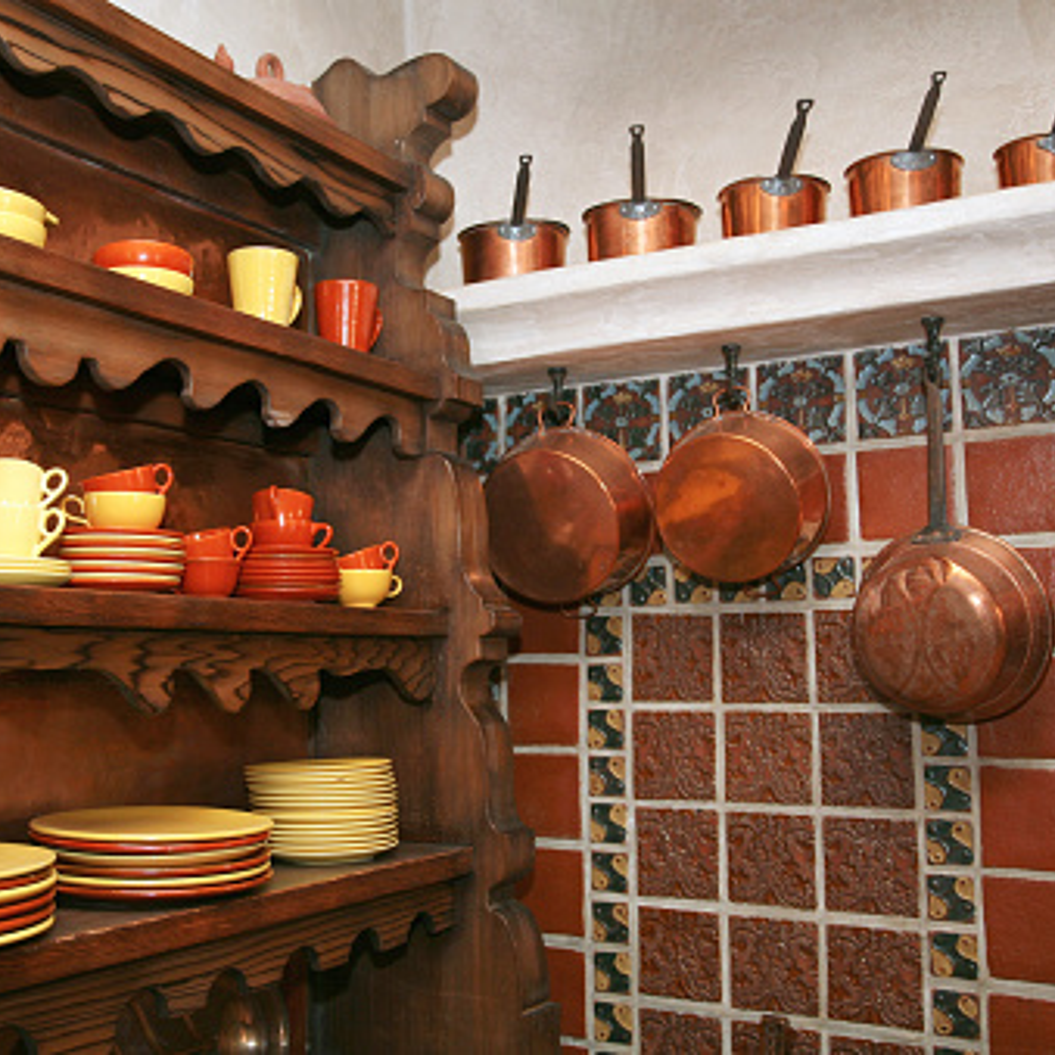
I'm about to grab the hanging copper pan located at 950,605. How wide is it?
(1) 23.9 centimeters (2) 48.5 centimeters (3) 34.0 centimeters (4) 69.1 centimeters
1
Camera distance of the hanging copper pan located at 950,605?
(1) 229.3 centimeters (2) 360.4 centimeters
1
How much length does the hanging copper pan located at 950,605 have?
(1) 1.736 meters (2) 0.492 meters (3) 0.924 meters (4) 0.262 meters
2
